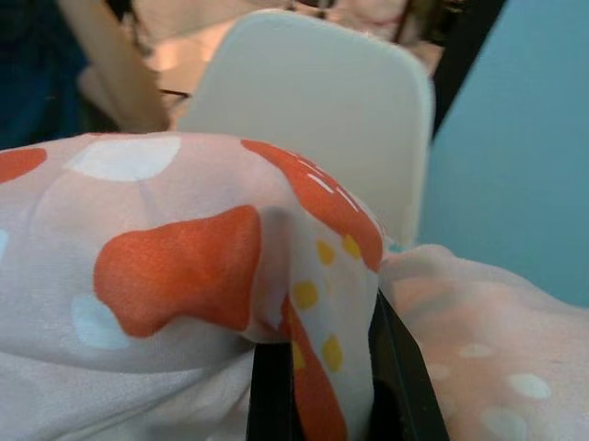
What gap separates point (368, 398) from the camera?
66 mm

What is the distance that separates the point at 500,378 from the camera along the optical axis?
82 millimetres

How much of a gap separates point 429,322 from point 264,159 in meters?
0.064

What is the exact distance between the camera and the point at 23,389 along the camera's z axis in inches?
2.80

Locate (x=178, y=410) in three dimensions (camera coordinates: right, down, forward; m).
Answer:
(-0.025, 0.041, 0.078)

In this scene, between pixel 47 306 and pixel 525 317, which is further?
pixel 525 317

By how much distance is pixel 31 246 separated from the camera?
6.1cm

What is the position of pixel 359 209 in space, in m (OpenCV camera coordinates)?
(0.014, -0.001, 0.078)

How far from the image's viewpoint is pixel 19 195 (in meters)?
0.064

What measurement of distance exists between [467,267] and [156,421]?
0.325 feet

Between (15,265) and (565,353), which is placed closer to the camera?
(15,265)

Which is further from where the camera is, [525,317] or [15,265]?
[525,317]

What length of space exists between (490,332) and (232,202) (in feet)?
0.246

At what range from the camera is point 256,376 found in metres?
0.067

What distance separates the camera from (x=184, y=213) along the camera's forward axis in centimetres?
6.2

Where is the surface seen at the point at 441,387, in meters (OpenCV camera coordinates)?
(0.032, 0.038, 0.082)

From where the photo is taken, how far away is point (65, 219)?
0.203 ft

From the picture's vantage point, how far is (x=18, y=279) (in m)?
0.061

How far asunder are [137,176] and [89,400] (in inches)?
1.73

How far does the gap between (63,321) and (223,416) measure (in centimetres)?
3.9

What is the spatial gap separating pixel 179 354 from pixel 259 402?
0.017 meters
